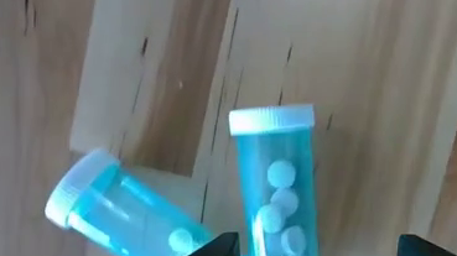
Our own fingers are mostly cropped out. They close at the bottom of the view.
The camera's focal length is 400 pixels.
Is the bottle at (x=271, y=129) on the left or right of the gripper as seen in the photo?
Left.

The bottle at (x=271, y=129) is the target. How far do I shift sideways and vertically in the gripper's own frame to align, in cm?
2 centimeters to the left / 3 centimeters up.

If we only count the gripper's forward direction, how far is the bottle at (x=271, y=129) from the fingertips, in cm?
3 centimeters.

